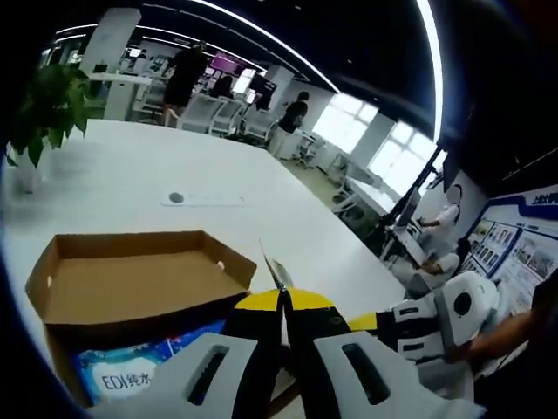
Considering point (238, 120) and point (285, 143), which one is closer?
point (238, 120)

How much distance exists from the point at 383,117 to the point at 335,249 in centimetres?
515.9

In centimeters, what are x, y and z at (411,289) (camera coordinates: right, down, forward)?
(111.7, 71.7, 122.8)

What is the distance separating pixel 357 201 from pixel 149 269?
7.958 feet

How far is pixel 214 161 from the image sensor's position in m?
0.685

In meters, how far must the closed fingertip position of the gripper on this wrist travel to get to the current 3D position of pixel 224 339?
0.073

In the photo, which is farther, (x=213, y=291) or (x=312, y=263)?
(x=312, y=263)

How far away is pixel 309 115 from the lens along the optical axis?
5535 millimetres

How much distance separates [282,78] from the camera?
18.026 ft

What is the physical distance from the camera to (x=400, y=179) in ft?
13.112

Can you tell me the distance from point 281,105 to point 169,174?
655.6cm

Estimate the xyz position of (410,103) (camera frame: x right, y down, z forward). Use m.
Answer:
(2.997, -2.506, 3.136)

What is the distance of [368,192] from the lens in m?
2.184

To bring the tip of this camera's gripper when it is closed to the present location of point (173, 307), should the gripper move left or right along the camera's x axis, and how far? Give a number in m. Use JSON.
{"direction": "left", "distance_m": 0.120}

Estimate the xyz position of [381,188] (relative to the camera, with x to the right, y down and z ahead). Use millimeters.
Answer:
(2382, -471, 4123)

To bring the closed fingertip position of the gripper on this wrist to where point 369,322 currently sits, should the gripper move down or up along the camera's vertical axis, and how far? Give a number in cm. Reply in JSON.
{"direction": "down", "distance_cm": 6.1}

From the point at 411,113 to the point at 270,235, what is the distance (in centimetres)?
497.6

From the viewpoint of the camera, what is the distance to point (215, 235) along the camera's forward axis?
0.394m

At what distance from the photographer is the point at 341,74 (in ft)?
13.077

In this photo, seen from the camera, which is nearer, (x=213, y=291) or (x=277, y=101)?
(x=213, y=291)

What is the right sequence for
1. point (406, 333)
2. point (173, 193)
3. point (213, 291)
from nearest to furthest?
1. point (406, 333)
2. point (213, 291)
3. point (173, 193)

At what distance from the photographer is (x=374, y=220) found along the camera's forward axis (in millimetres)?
2402

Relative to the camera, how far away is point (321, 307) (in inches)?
3.15

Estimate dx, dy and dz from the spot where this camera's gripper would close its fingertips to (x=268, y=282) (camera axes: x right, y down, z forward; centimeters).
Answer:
(-3.3, 10.3, 23.5)

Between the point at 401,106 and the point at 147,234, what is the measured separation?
5.195 metres

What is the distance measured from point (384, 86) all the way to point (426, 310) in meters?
4.992

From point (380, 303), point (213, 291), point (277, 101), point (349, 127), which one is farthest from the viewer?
point (277, 101)
